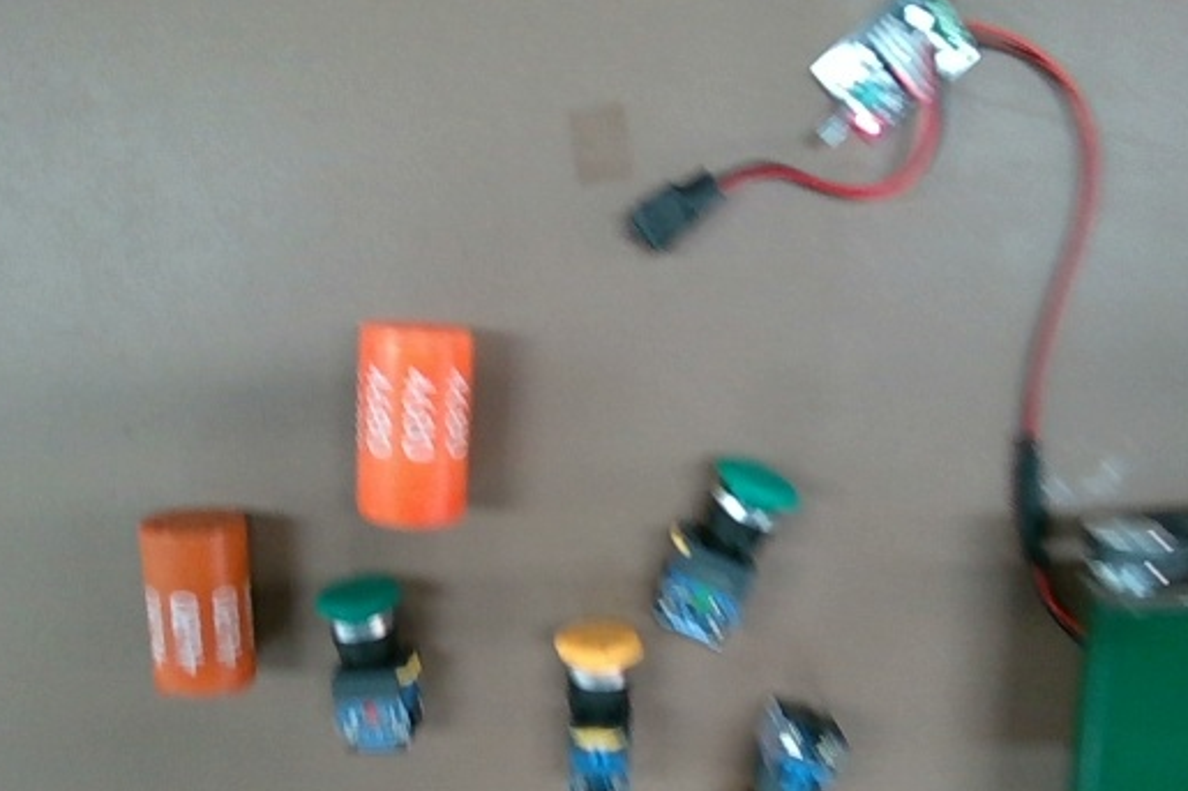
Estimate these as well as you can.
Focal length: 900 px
If you kept only the pixel columns with index above width / 2, would the green-capped button at pixel (354,600) still be visible?
=> no
Would the orange cylinder at pixel (194,550) have to move leftward in the picture to reach its centre?
=> no
